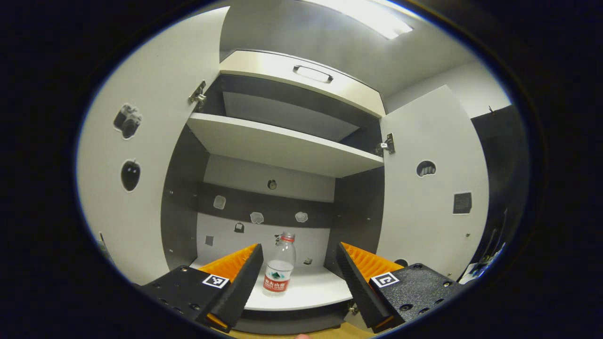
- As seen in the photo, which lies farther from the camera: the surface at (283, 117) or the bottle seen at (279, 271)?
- the surface at (283, 117)
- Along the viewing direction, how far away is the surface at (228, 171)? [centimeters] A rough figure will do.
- 44 centimeters
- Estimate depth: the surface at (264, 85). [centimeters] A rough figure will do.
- 34 centimeters
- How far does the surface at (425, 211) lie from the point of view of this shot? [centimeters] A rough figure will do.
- 20 centimeters
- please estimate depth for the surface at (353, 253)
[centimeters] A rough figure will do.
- 11 centimeters
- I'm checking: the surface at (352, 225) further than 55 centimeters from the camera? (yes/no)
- no
